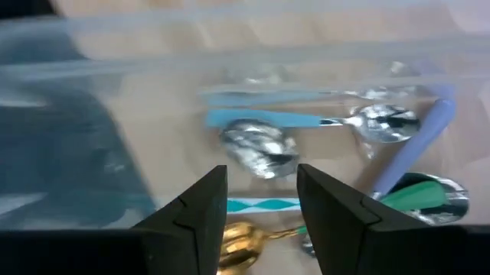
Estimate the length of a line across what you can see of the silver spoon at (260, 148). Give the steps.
Actual span ≈ 4.3 cm
Endpoints: (246, 167), (276, 128)
Span in the image = √((276 - 246)² + (167 - 128)²) = 49 px
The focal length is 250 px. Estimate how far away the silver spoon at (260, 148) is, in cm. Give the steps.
Distance = focal length × actual span / span in the image = 250 × 4.3 / 49 = 21.9 cm
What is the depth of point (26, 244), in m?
0.036
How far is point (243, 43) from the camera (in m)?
0.215
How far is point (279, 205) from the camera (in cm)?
21.0
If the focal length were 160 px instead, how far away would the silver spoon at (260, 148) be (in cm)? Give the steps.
Distance = focal length × actual span / span in the image = 160 × 4.3 / 49 = 14.0 cm
